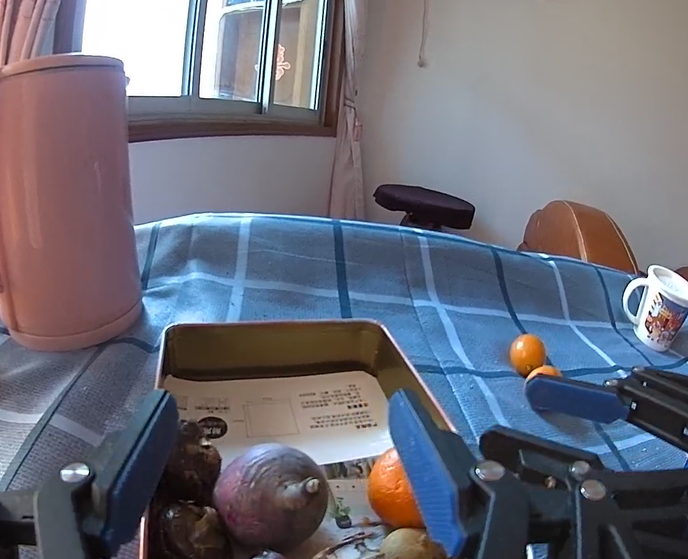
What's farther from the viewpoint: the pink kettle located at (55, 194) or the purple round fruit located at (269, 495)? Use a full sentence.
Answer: Depth comparison of the pink kettle located at (55, 194) and the purple round fruit located at (269, 495): the farther is the pink kettle.
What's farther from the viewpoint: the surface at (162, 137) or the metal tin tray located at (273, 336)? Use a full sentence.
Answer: Depth comparison of the surface at (162, 137) and the metal tin tray located at (273, 336): the farther is the surface at (162, 137).
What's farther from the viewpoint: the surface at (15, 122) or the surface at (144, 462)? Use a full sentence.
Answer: Depth comparison of the surface at (15, 122) and the surface at (144, 462): the farther is the surface at (15, 122).
